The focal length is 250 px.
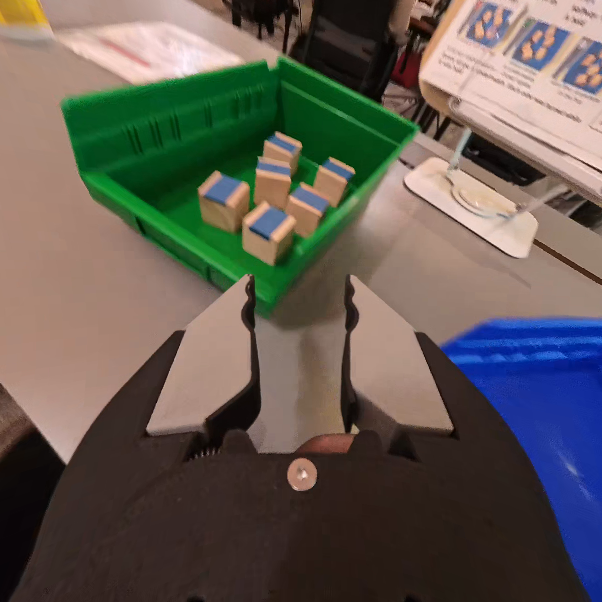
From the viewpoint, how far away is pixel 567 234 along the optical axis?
462 millimetres

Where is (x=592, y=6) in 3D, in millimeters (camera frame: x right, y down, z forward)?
(277, -280, 240)

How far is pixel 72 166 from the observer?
0.944ft

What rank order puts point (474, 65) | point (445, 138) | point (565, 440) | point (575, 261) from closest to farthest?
point (565, 440) → point (474, 65) → point (575, 261) → point (445, 138)

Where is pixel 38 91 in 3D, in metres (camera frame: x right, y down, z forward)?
(-0.362, -0.289, 0.348)

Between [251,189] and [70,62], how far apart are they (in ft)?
1.298

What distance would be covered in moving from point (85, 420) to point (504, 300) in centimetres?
44.5

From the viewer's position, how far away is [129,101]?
8.52 inches

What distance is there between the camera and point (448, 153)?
542mm

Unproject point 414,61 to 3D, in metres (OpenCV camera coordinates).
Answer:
(1.369, -2.875, 3.034)

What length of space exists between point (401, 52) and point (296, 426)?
4.069 metres

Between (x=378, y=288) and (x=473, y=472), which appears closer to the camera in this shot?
(x=473, y=472)

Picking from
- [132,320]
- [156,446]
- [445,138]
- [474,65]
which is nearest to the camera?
[156,446]

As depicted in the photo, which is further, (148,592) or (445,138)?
(445,138)

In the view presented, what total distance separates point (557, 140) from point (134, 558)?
1.463ft

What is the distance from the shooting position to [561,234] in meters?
0.458

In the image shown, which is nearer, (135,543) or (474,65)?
(135,543)

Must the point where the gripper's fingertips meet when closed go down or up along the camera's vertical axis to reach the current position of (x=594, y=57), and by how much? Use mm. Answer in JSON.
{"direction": "up", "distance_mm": 226}

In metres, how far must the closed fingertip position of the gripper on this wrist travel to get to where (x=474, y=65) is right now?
0.356

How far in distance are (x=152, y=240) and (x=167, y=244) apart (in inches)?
1.09

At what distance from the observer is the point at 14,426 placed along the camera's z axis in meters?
0.729

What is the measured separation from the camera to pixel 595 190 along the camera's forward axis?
26.9 cm

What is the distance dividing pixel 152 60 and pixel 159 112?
1.252 ft

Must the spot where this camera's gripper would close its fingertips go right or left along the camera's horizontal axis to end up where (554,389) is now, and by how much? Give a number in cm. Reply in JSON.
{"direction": "right", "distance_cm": 26.8}

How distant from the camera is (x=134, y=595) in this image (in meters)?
0.036

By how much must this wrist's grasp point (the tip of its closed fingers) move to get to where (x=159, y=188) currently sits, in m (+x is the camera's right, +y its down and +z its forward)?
(-0.157, -0.111, 0.129)

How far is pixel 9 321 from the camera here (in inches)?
7.50
